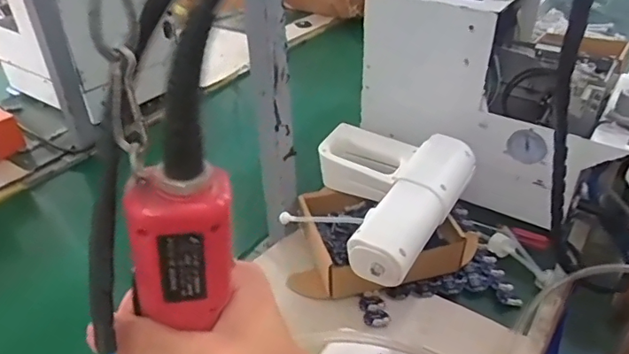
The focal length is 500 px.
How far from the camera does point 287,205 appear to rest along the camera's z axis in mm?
631

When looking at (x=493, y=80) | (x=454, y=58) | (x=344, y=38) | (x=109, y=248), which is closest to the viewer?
(x=109, y=248)

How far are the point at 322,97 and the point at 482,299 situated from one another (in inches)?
35.40

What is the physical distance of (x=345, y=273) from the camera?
0.587 meters

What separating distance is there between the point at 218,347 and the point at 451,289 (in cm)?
42.3

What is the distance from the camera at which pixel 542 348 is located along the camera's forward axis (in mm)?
525

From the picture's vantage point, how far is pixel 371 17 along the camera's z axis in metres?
0.647

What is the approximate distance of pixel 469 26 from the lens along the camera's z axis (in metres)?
0.590

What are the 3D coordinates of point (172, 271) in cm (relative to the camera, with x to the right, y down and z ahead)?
(-5.7, 3.8, 20.1)

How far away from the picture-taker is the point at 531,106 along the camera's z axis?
27.44 inches

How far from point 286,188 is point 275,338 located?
15.15 inches

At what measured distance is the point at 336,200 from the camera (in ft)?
2.187

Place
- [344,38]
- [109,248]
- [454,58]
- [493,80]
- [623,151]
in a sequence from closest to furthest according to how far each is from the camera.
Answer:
[109,248], [623,151], [454,58], [493,80], [344,38]

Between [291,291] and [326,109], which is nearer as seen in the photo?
[291,291]

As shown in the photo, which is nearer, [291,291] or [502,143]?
[291,291]

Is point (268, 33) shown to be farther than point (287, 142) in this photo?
No

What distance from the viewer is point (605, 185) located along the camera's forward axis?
717mm

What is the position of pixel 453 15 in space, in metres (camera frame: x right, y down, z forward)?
(0.163, -0.190, 0.594)

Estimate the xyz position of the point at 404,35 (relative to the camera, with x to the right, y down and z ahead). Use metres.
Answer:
(0.114, -0.178, 0.637)

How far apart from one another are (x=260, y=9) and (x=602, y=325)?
4.368ft

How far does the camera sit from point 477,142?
679mm

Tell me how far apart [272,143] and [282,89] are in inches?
2.69

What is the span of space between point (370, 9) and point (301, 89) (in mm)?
740
